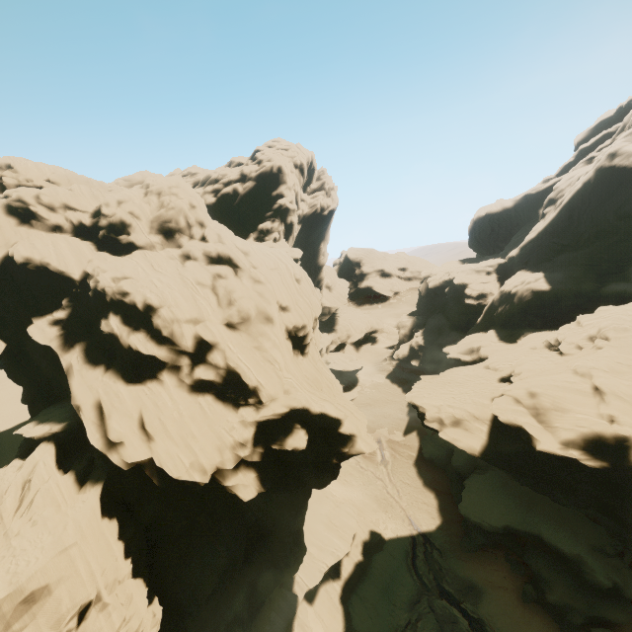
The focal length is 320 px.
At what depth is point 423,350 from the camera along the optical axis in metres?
61.5

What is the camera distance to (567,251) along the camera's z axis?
50.3m

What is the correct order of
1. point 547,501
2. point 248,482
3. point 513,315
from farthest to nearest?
point 513,315, point 547,501, point 248,482

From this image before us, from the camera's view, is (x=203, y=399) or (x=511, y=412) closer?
(x=203, y=399)

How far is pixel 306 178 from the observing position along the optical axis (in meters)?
60.2

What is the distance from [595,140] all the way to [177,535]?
283 feet

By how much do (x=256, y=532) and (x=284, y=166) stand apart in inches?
1904

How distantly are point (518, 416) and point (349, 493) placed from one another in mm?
26874

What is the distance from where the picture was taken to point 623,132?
5172 cm

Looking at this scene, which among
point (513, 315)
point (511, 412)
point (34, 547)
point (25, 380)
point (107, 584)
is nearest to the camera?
point (34, 547)

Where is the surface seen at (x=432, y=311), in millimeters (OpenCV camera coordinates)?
(26001, -996, 70812)

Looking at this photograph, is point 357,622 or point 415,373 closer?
point 357,622

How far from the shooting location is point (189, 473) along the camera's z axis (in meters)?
22.2

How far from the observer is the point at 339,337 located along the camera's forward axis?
77.9 m

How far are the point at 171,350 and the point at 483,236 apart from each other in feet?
253

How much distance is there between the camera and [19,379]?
3175 cm

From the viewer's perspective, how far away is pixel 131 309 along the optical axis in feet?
92.7

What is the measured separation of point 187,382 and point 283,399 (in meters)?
8.29

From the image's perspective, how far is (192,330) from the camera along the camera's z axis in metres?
28.0

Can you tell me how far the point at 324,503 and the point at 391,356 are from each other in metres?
38.0

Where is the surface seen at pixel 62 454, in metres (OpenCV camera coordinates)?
(-19.04, 10.43, 23.75)

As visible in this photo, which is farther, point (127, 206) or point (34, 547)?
point (127, 206)

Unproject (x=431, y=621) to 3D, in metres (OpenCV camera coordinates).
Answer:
(10.86, 28.86, 29.84)
